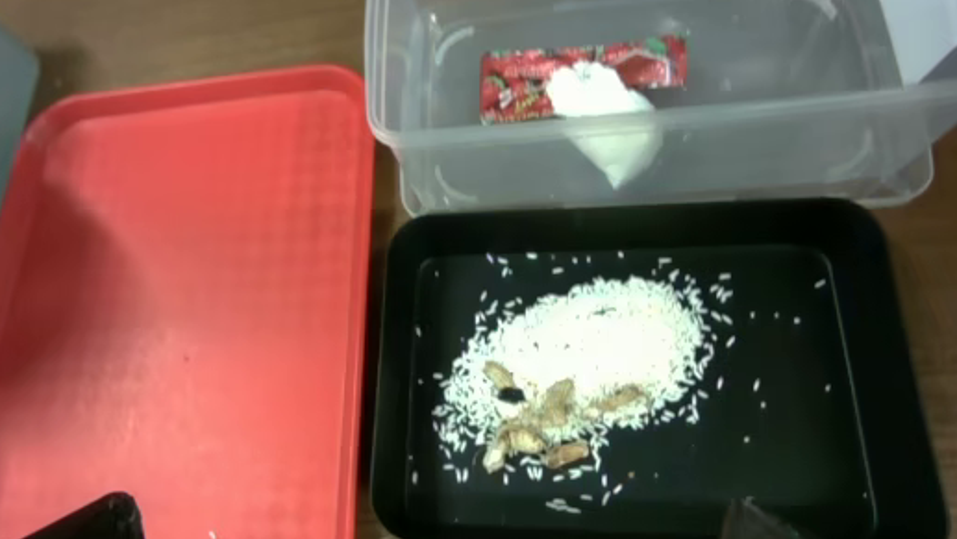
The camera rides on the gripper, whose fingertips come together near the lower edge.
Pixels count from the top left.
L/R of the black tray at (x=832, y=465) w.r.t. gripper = right
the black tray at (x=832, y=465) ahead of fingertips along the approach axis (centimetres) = 18
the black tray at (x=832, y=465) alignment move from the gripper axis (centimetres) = 21 to the right, 14 down
